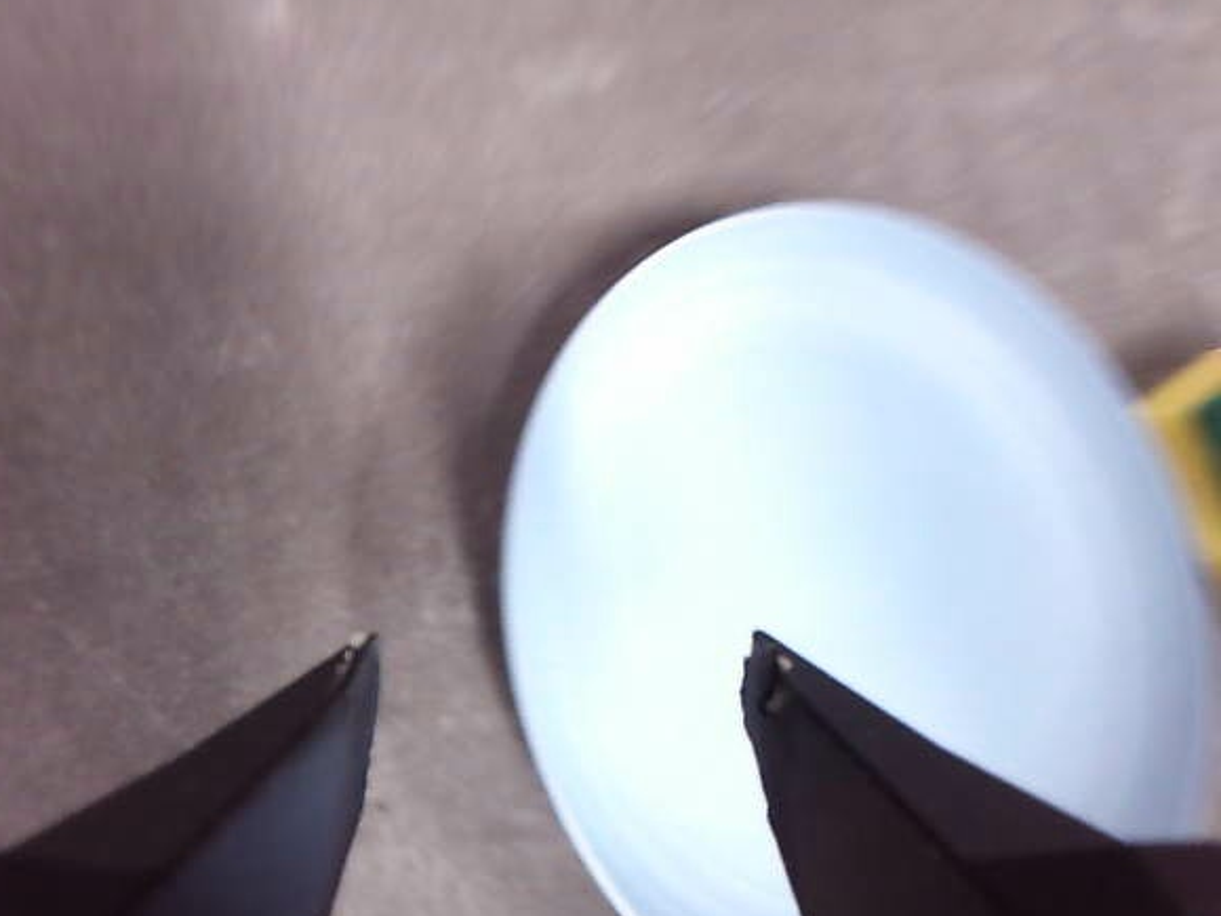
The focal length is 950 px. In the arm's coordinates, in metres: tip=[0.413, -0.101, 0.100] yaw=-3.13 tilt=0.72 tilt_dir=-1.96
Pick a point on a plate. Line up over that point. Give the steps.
Plate: pixel (845, 580)
Where the gripper would land: (434, 704)
Error right in the image ≈ 0.107 m
Error up in the image ≈ 0.033 m
Image right, in the arm's axes = (cos(yaw), sin(yaw)) = (cos(-3.13), sin(-3.13)) = (-1.000, -0.012)
Image up, in the arm's axes = (-sin(yaw), cos(yaw)) = (0.012, -1.000)
Move = error right * image right + error up * image up = 0.107 * (-1.000, -0.012) + 0.033 * (0.012, -1.000) = (-0.107, -0.034) m
Target = tip + move = (0.413, -0.101) + (-0.107, -0.034) = (0.306, -0.135) m
Length of the move = sqrt((-0.107)^2 + (-0.034)^2) = 0.112 m
Lined up before the move (within 0.02 m)? 0.112 >= 0.02, so no
